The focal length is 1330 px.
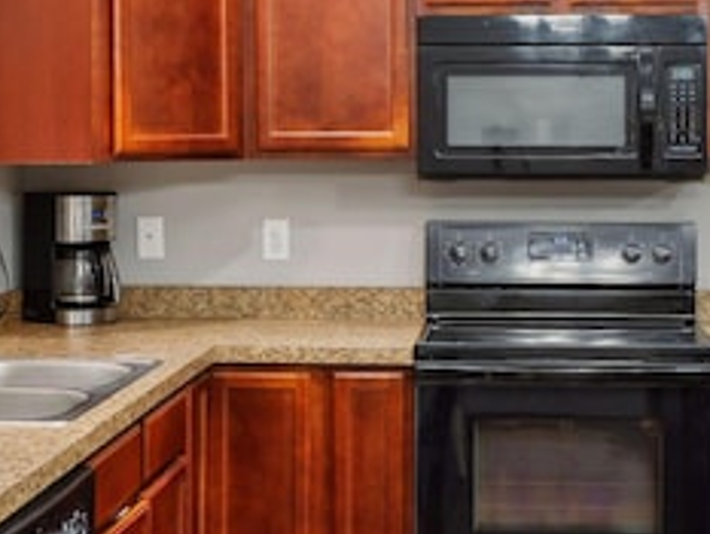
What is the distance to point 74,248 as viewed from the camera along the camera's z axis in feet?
11.6

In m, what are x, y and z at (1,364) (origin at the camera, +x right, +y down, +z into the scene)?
(-0.77, 0.21, 3.00)

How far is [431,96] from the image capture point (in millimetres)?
3328

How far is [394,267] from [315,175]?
0.34m

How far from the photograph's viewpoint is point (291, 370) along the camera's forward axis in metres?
3.25

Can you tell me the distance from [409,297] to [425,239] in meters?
0.17

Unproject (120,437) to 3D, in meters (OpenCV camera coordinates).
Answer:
(-0.44, 0.32, 2.57)

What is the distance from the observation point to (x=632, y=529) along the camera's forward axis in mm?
3156

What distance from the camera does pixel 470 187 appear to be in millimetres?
3700

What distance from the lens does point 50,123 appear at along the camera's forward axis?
3193 millimetres

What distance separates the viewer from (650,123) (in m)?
3.27

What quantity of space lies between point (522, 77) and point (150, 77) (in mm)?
917

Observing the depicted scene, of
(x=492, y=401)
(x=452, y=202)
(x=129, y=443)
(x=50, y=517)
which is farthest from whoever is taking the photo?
(x=452, y=202)

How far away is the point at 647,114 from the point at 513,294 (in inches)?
25.3

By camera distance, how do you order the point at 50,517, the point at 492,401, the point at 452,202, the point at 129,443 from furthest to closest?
the point at 452,202 > the point at 492,401 > the point at 129,443 > the point at 50,517

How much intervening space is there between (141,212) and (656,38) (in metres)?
1.51

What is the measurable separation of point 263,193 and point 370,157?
424 mm

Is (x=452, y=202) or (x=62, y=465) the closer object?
(x=62, y=465)

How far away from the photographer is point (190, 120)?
131 inches

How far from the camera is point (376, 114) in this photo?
344cm

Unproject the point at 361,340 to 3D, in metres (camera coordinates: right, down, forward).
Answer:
(0.02, 0.18, 3.34)

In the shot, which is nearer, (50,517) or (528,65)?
(50,517)

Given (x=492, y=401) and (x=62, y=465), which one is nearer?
(x=62, y=465)
